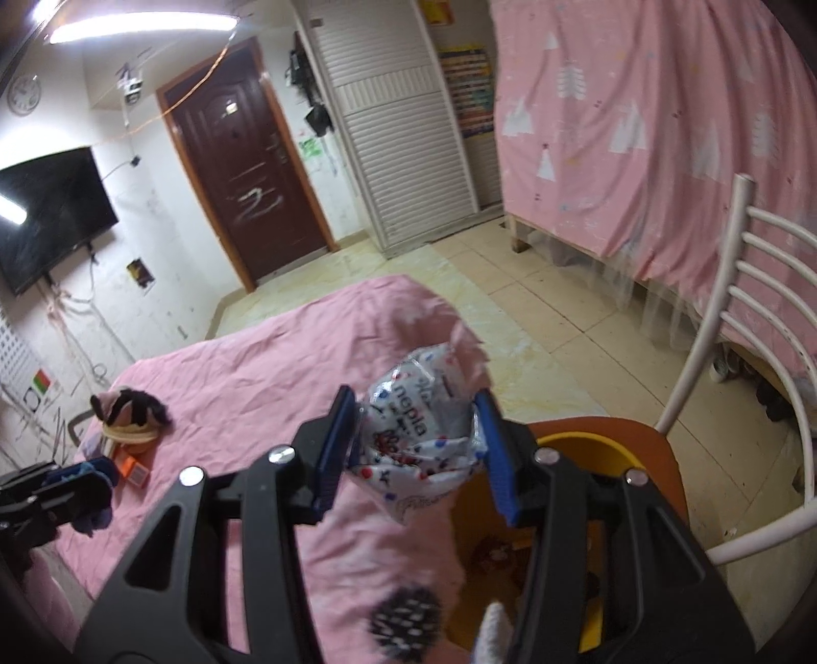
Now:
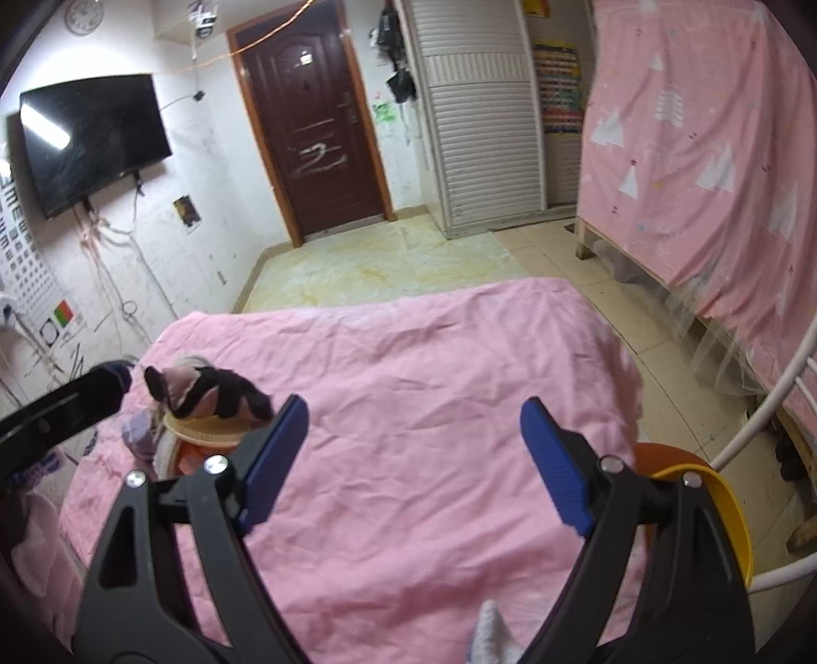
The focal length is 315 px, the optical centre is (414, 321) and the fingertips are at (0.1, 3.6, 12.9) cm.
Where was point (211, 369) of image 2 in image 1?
[129, 390]
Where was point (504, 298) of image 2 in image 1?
[328, 303]
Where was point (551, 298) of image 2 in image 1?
[368, 293]
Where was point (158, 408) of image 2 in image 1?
[102, 426]
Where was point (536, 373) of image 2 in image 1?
[322, 358]
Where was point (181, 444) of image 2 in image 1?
[116, 445]
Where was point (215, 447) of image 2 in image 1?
[136, 443]
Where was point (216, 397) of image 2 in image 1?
[130, 408]
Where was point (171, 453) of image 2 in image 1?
[109, 453]
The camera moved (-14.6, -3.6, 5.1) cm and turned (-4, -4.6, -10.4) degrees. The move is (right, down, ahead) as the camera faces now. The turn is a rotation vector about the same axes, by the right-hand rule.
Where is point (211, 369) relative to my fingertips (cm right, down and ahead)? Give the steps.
Same point in image 1: (129, 390)
Lens distortion: significant, but it mostly cancels in the depth
With the camera's turn undone = (129, 390) rotated by (4, 4.6, 10.4) degrees = (168, 317)
Shift in y = 317 − 369 = -52 px
Pixels from centre = 317 − 321 = -4 px
Depth = (focal length × move down − pixels from centre × move ahead) ÷ shift = (315 × (-3.6) − (-4) × 5.1) ÷ (-52) = (-1134 − (-20.4)) ÷ (-52) = -1113.6 ÷ (-52) = 21.4 cm
Right of the camera ≈ -16.4 cm
Down from the camera ≈ 3.8 cm
Offset = (right, down, depth) − fingertips = (-16.4, 3.8, 21.4) − (0.1, 3.6, 12.9) = (-16.5, 0.2, 8.5) cm
Between the fingers? no
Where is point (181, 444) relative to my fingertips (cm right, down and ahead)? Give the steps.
Same point in image 1: (116, 445)
Lens distortion: too large to triangulate
Estimated depth ≈ 19.4 cm
Right of the camera ≈ -19.4 cm
Down from the camera ≈ 10.2 cm
Offset = (right, down, depth) − fingertips = (-19.4, 10.2, 19.4) − (0.1, 3.6, 12.9) = (-19.5, 6.6, 6.5) cm
Between the fingers? no
